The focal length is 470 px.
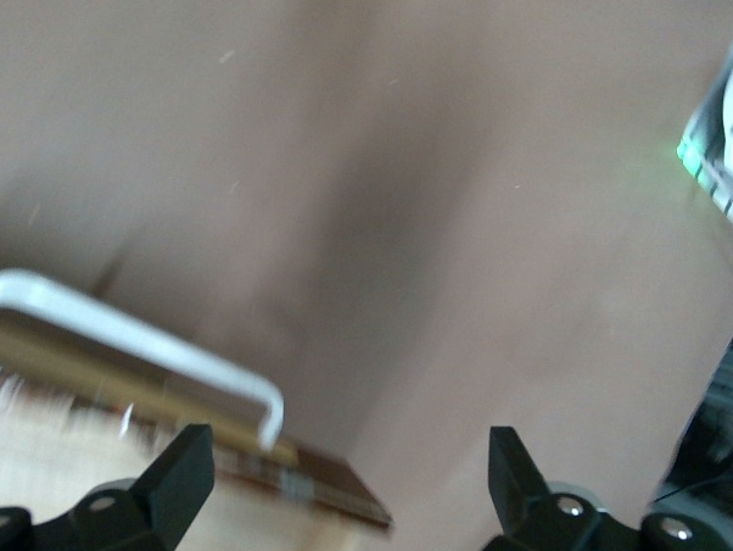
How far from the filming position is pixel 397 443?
479 millimetres

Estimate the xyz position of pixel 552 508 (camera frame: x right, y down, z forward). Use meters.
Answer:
(0.042, 0.052, 0.104)

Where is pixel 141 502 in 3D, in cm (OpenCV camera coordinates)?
(-5.5, 5.6, 11.4)

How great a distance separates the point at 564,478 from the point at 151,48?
0.624 m

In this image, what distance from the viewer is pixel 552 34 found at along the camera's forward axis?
0.496m

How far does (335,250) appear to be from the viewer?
0.435m

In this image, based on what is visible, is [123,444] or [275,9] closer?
[123,444]

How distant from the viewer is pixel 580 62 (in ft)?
1.684

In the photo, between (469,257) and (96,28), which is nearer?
(96,28)

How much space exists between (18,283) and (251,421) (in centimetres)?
21.2

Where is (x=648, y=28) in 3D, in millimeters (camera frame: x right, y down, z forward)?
(323, -283, 543)

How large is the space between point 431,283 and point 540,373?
0.181 metres

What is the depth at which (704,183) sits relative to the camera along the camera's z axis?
1.967ft

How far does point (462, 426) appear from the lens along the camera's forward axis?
0.507 meters

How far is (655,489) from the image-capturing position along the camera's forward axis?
2.089 feet

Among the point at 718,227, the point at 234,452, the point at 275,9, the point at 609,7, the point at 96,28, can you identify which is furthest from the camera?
the point at 718,227

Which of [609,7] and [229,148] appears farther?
[609,7]

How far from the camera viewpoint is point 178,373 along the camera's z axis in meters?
0.392

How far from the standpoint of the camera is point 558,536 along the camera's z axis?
94mm

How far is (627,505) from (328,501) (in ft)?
1.719

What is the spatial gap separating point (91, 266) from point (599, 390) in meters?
0.564

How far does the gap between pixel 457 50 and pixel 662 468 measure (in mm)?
606

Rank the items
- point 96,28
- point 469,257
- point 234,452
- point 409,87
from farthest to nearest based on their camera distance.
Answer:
point 469,257, point 409,87, point 96,28, point 234,452
